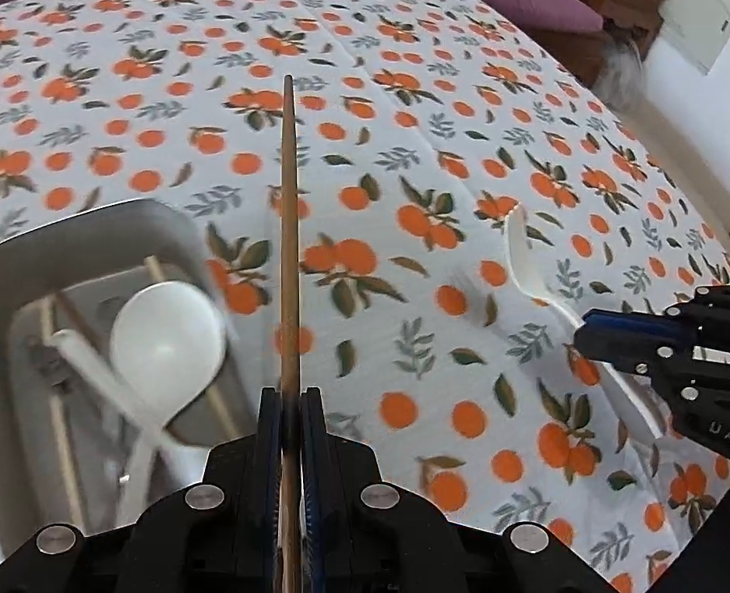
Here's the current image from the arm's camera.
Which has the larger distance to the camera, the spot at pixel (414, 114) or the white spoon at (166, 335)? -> The spot at pixel (414, 114).
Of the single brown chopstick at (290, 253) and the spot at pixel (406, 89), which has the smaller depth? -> The single brown chopstick at (290, 253).
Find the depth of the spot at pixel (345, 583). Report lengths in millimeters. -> About 65 mm.
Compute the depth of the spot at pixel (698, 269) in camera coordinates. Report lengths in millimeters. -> About 381 mm.
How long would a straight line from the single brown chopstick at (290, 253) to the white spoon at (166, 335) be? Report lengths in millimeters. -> About 102 mm.
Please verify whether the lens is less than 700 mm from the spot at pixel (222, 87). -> Yes.
